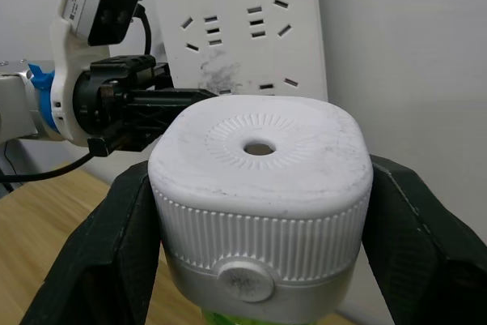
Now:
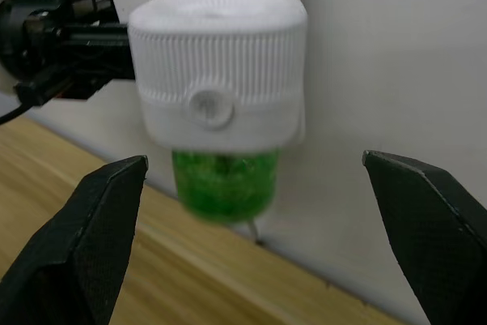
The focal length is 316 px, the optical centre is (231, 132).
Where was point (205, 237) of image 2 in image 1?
hidden
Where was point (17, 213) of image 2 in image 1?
hidden
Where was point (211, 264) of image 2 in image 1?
hidden
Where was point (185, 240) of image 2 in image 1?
hidden
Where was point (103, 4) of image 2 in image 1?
[158, 71]
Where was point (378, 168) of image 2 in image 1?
on the gripper
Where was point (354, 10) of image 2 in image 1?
[374, 73]
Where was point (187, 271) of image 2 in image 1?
hidden
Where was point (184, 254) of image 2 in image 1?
hidden
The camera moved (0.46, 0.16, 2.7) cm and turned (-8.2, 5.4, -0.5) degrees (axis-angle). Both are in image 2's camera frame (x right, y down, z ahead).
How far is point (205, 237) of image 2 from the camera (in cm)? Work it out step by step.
Same point in image 1: hidden, so can't triangulate
Depth by eye ≈ 34.7 cm
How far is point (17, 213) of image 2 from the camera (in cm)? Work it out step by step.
Same point in image 1: hidden, so can't triangulate
Depth by eye ≈ 38.4 cm
